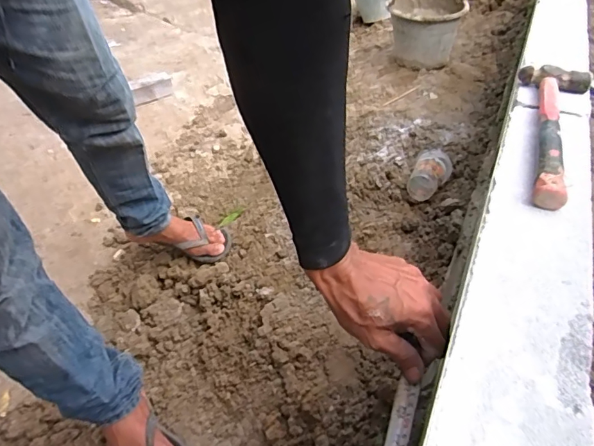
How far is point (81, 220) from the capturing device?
4.091ft

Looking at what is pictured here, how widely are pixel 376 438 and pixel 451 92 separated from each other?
1095 millimetres

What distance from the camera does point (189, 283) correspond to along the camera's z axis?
1030 millimetres

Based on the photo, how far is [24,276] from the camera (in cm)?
54.1

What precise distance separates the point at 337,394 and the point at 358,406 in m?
0.053

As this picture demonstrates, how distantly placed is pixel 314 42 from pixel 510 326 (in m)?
0.251

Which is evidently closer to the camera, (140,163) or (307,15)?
(307,15)

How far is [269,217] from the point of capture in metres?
1.088

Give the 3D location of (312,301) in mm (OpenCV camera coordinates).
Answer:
(31, 146, 832)

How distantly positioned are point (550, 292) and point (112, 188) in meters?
0.776

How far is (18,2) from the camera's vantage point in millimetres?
526

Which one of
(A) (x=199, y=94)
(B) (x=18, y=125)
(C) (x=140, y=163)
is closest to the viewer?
(C) (x=140, y=163)

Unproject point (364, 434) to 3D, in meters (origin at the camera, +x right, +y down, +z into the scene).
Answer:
(0.092, 0.283, 0.592)

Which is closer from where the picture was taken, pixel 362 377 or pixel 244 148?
pixel 362 377

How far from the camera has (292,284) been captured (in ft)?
2.910

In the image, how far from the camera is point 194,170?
1.407m

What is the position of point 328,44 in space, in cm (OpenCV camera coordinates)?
(2.1, -11.8, 29.0)

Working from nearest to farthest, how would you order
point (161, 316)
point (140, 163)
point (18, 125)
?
point (140, 163)
point (161, 316)
point (18, 125)

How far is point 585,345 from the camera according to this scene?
0.314 m

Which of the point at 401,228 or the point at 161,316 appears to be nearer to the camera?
the point at 401,228

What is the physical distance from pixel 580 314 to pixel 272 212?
825 mm

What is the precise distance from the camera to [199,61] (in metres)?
1.809

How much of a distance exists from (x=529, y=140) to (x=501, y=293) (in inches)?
9.44
